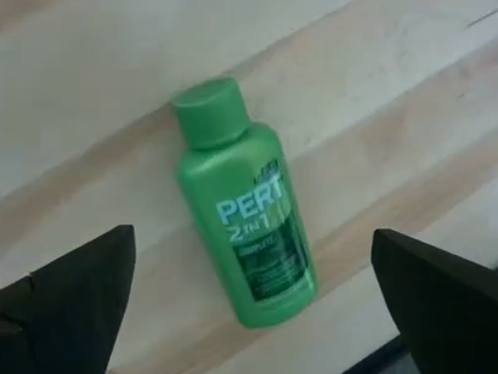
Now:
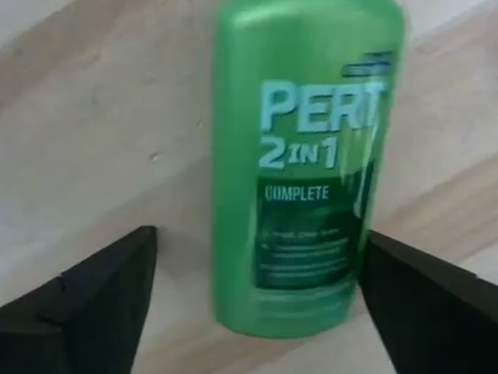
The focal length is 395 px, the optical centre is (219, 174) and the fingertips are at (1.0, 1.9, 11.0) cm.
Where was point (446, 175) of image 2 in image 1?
[351, 214]
